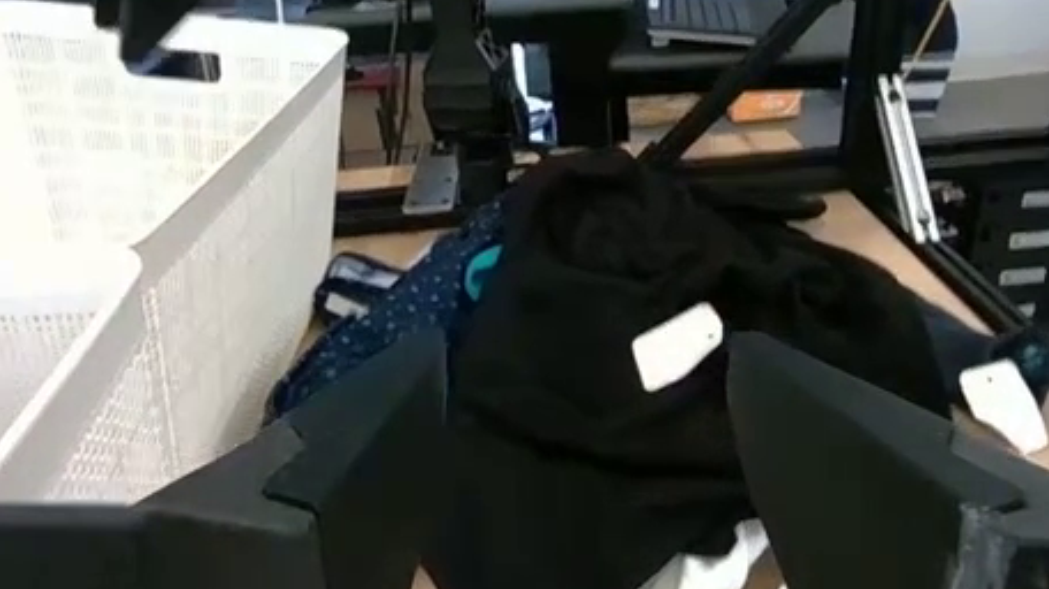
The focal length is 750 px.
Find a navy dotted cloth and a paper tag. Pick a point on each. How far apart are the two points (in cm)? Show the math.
Navy dotted cloth: pixel (429, 302), depth ≈ 51.9 cm
Paper tag: pixel (994, 392), depth ≈ 46.5 cm
Offset across the image ≈ 36.5 cm
Depth offset = 51.9 − 46.5 = 5.4 cm
Straight-line distance = √(offset across the image² + depth offset²) = √(36.5² + 5.4²) = 36.9 cm
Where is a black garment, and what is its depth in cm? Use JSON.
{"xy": [596, 488], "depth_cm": 38.5}
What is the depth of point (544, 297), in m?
0.508
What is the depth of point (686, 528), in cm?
36.1
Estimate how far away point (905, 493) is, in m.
0.062
